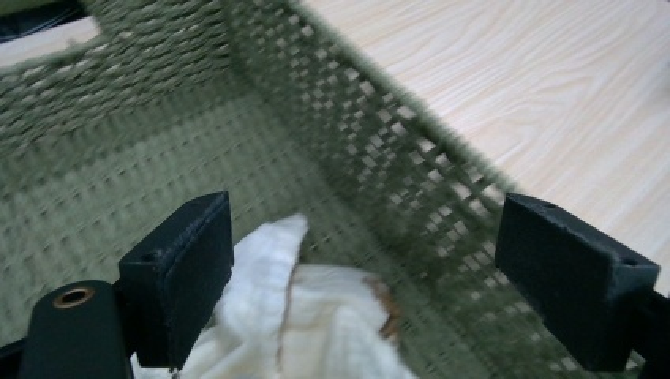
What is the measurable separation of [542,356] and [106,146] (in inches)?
12.53

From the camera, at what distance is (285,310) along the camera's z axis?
0.17m

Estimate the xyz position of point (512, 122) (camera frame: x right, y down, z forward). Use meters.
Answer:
(0.160, -0.061, 0.307)

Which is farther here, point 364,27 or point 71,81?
point 364,27

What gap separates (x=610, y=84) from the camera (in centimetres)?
34.0

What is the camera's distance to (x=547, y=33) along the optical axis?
0.38 m

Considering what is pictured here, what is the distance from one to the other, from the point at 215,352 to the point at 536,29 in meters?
0.44

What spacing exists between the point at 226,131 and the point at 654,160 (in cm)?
36.3

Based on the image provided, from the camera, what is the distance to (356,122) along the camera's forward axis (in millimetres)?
189

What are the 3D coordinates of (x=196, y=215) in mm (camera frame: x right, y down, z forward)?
(-33, 6, 80)

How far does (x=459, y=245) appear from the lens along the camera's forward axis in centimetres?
16.8

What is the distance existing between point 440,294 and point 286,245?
0.10m

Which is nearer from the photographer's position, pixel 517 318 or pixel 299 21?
pixel 517 318

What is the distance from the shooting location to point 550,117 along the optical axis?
31.2 cm

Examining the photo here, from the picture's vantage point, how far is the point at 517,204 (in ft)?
0.29

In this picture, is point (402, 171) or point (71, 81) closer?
point (402, 171)

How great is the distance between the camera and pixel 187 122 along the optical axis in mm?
283

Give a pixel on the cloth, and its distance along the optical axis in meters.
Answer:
[316,316], 0.172 meters
